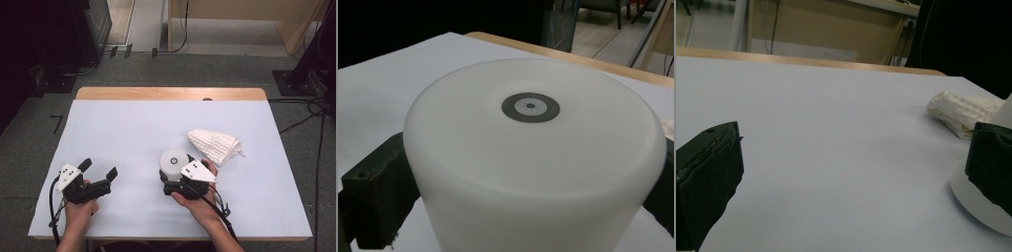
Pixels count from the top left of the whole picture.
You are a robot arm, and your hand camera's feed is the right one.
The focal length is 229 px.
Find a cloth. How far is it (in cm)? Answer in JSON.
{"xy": [961, 108], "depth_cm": 32.1}
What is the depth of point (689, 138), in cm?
21.7
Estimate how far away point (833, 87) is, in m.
0.38
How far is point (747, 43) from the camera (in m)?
1.57
